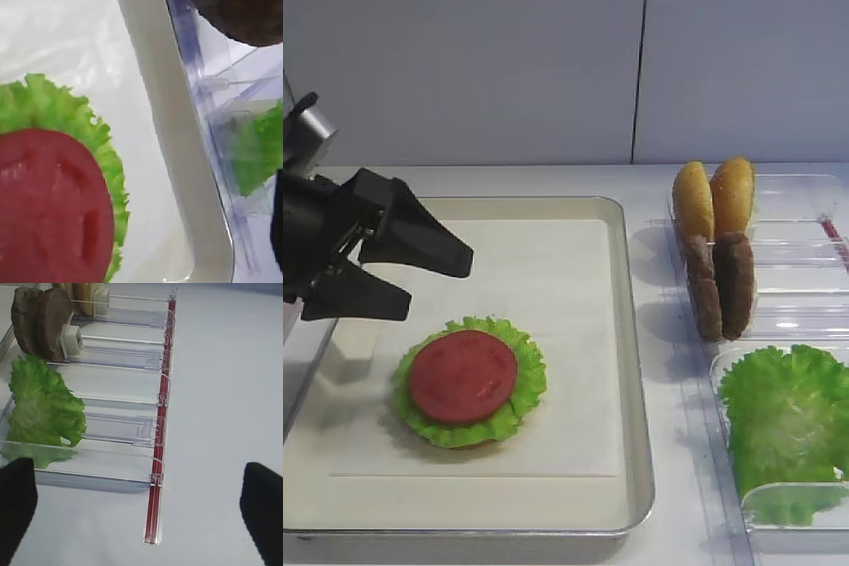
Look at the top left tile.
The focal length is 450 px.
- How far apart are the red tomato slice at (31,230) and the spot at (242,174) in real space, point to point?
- 208 mm
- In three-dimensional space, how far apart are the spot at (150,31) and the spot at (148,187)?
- 95 mm
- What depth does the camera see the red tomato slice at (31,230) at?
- 181 mm
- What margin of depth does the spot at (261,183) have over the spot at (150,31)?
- 80 mm
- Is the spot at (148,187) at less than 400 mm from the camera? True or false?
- True
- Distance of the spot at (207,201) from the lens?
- 302 mm
